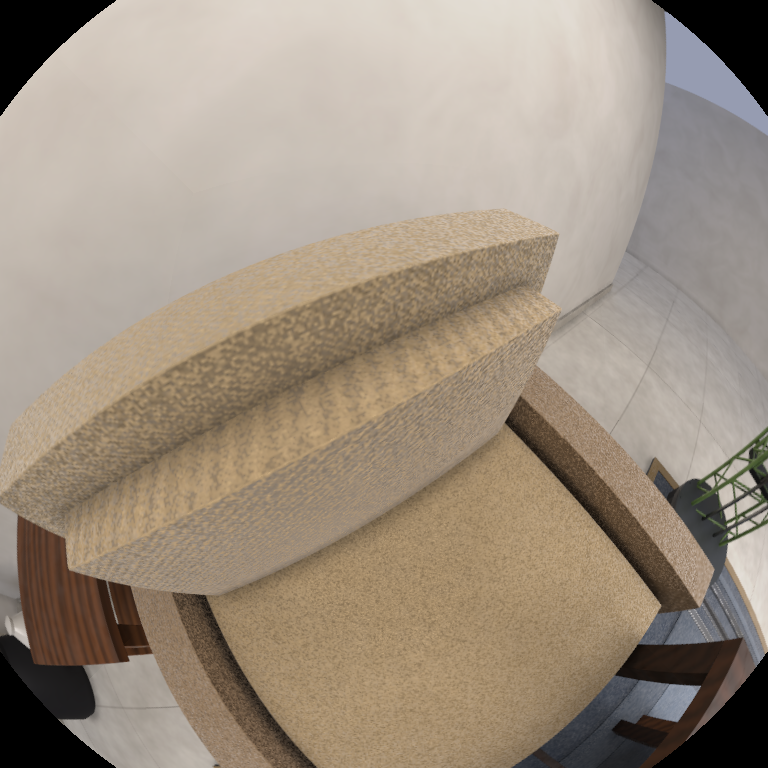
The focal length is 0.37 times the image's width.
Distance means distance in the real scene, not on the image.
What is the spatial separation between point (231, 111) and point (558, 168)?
3.182 ft

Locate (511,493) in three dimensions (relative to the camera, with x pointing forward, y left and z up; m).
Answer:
(0.441, -0.227, -0.195)

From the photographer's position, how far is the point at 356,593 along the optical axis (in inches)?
13.65

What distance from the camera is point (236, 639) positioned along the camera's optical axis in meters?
0.276

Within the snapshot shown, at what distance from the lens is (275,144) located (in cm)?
29.9

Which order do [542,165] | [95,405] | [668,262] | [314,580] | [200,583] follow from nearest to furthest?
[95,405]
[200,583]
[314,580]
[542,165]
[668,262]

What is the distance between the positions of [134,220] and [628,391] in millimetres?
2099

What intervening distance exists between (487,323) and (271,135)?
1.370 ft

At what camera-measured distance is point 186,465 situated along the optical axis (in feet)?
0.567

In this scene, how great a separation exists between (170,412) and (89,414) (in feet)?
0.220

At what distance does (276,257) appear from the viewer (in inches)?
8.91

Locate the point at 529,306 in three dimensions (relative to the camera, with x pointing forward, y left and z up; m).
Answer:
(0.288, -0.168, 0.090)

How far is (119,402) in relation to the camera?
0.128m

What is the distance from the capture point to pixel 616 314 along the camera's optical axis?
5.700 ft

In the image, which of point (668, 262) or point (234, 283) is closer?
point (234, 283)

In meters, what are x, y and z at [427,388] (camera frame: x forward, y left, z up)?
(0.217, -0.034, -0.003)

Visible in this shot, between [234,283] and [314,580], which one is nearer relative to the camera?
[234,283]

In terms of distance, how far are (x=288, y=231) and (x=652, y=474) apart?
1.704 m

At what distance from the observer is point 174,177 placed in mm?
246

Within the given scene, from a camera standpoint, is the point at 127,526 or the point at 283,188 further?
the point at 283,188

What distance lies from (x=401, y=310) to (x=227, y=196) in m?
0.351

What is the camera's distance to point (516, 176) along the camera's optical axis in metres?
0.582

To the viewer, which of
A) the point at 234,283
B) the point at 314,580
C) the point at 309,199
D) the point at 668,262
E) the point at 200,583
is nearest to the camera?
the point at 234,283
